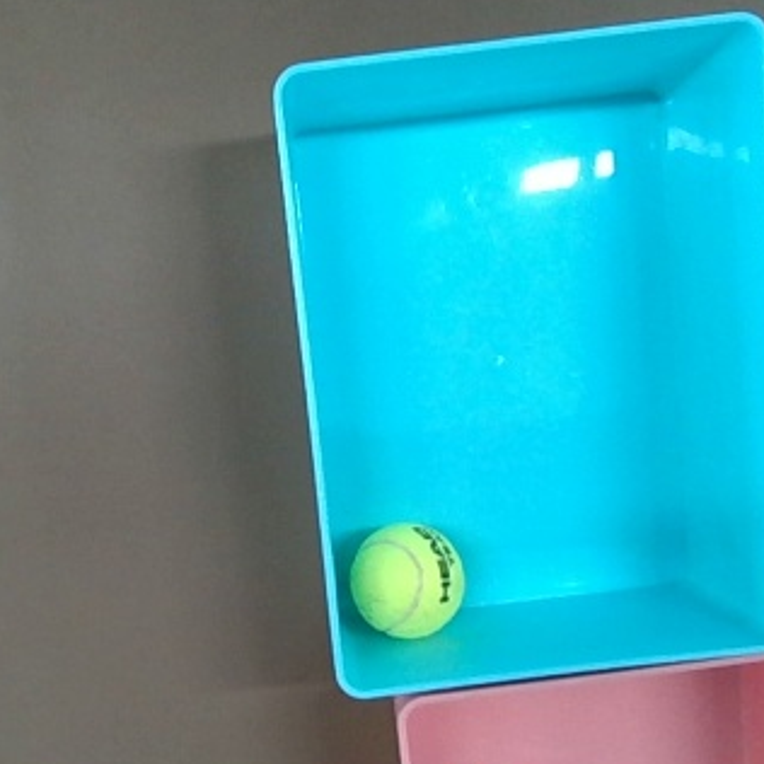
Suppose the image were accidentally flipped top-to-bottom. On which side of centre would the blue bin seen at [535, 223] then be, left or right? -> Right.
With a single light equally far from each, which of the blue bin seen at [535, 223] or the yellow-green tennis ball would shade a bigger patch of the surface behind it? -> The blue bin.
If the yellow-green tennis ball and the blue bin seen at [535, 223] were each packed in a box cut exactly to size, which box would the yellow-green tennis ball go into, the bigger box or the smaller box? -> The smaller box.
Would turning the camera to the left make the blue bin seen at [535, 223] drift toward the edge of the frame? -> Yes.
